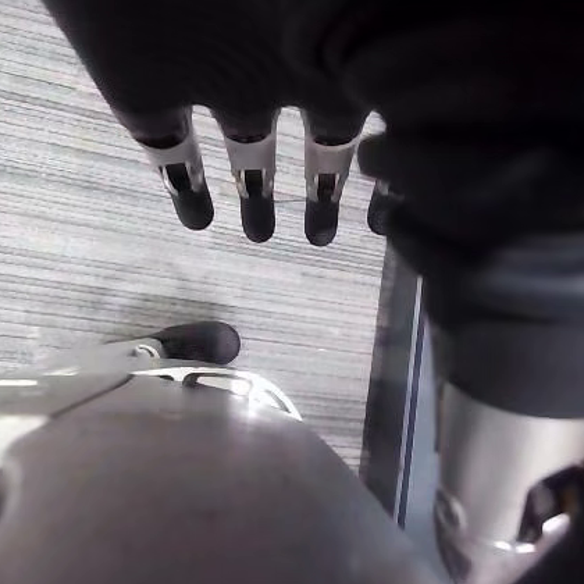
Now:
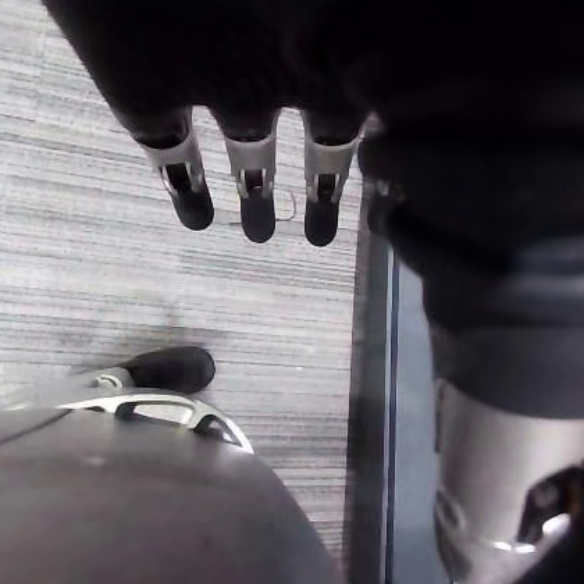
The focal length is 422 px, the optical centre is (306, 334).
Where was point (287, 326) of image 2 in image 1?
[312, 307]
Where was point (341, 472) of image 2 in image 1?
[356, 452]
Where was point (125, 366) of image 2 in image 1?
[157, 337]
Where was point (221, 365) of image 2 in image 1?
[247, 341]
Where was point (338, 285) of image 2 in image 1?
[366, 269]
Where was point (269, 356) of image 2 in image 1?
[293, 336]
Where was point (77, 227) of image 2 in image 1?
[113, 198]
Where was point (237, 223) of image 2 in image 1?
hidden
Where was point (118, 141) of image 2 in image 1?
hidden
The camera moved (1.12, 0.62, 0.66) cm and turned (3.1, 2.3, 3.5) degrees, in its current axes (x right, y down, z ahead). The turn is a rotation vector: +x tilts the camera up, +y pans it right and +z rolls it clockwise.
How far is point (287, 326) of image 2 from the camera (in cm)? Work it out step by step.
Match in image 1: (312, 307)
Lens distortion: small
Corrected for the turn = (312, 307) rotated by (-3.1, -2.3, -3.5) degrees = (294, 330)
Parallax in x = 294 - 287 = 7 px, too small to triangulate
Estimated depth: about 62.7 cm
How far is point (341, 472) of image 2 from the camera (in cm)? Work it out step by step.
Match in image 1: (356, 452)
Lens distortion: small
Corrected for the turn = (356, 452) rotated by (-3.1, -2.3, -3.5) degrees = (347, 474)
Parallax in x = 347 - 341 = 6 px, too small to triangulate
Estimated depth: about 62.5 cm
